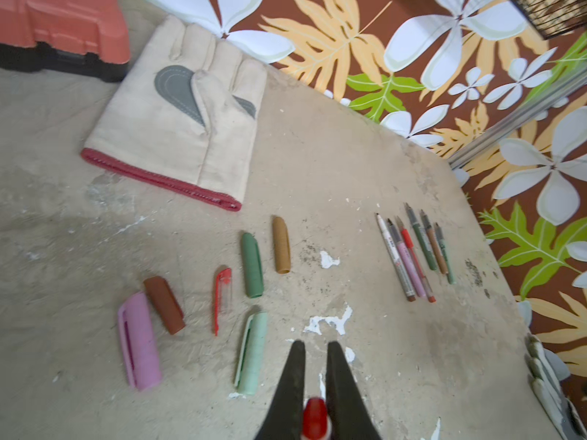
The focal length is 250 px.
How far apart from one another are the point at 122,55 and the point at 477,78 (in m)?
0.662

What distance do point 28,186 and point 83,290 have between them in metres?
0.080

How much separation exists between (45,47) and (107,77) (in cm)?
4.1

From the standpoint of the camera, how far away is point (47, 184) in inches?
7.62

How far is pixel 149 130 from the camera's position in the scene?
24.2 centimetres

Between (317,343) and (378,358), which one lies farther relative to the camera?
(378,358)

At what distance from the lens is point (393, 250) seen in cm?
35.7

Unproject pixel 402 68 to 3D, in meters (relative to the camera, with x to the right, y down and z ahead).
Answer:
(0.226, -0.293, 0.489)

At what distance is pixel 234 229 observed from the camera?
0.825 feet

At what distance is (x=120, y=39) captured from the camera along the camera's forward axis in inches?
8.72

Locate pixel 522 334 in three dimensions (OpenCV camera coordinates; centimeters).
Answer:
(47.8, 22.4, 47.4)

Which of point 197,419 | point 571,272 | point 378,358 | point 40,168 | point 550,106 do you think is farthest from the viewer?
point 550,106

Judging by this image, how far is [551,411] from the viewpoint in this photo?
391 millimetres

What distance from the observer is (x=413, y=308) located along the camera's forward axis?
1.104ft

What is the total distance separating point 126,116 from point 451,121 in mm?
712

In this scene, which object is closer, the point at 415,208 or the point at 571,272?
the point at 415,208

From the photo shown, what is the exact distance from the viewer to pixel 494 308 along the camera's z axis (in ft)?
1.511

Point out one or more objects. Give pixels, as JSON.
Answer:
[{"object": "clear red-clipped plastic pen cap", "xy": [226, 288]}]
